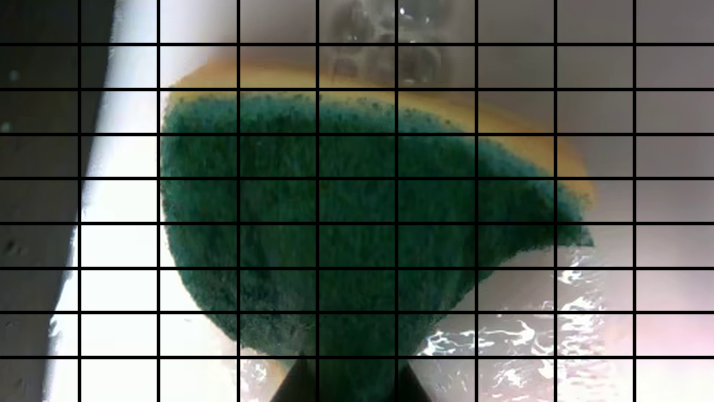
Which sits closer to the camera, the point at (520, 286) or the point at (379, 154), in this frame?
The point at (379, 154) is the nearer one.
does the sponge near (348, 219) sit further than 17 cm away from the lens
no
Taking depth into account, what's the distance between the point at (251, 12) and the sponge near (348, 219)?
Best guess: 4.0 cm.
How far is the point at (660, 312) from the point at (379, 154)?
~6.5 cm
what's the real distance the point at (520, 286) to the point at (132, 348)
It's about 8.4 cm.
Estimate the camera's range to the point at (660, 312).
The depth is 9.1 cm.
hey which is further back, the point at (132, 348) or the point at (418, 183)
I'd go with the point at (132, 348).
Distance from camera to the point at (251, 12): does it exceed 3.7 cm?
yes
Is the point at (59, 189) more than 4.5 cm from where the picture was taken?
yes
